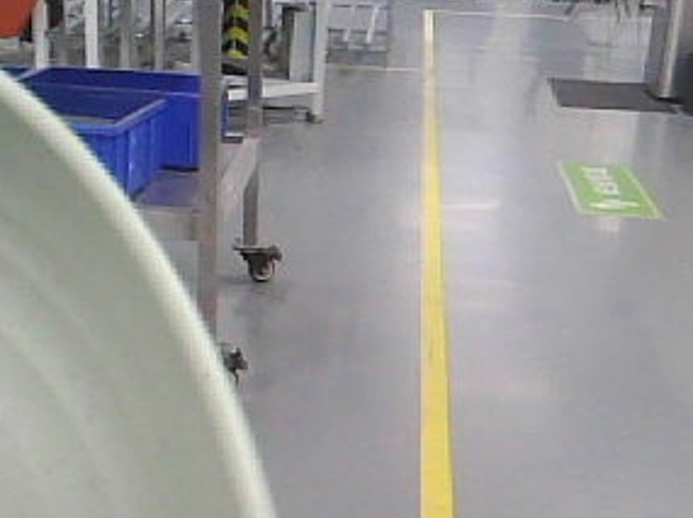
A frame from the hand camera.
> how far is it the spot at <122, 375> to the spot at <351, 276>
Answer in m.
2.90
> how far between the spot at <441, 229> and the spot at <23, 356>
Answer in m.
3.51
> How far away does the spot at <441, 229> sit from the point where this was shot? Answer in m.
3.65
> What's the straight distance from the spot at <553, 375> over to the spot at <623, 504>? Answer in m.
0.51
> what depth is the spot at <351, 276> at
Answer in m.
3.04
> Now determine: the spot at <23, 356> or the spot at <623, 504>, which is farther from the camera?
spot at <623, 504>
